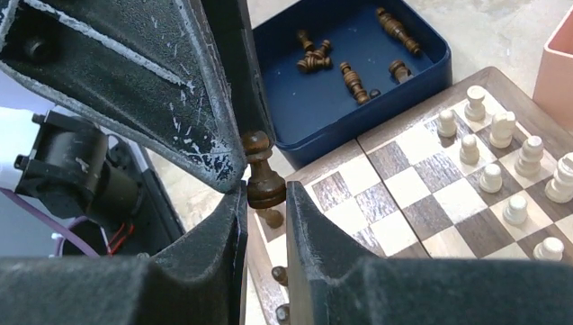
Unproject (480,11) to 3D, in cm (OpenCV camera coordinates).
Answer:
(21.1, -16.5, 42.5)

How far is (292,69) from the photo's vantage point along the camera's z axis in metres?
0.485

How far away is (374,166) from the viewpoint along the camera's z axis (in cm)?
35.8

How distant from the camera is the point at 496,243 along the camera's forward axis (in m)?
0.295

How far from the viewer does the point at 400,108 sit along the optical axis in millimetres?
372

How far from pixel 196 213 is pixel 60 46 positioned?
0.338 meters

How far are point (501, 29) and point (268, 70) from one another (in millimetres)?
264

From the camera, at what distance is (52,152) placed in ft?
1.153

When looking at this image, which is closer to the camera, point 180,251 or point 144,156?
point 180,251

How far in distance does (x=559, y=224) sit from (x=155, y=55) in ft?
0.989

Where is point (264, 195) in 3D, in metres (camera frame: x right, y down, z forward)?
(-0.008, 0.012, 0.141)

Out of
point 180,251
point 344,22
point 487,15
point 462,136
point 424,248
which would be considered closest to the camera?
point 180,251

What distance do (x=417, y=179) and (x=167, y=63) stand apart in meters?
0.272

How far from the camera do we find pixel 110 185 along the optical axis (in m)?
0.417

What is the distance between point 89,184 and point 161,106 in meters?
0.297

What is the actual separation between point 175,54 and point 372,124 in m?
0.288

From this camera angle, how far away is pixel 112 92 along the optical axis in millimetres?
118

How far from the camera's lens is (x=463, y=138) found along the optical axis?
12.48 inches

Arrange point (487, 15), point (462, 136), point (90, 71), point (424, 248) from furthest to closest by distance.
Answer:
point (487, 15) → point (462, 136) → point (424, 248) → point (90, 71)

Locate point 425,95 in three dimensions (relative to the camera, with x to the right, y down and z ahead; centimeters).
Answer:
(13.0, -6.3, 37.0)

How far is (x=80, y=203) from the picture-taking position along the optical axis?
0.375m

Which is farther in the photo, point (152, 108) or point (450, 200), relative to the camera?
point (450, 200)

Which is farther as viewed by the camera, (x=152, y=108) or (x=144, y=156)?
(x=144, y=156)
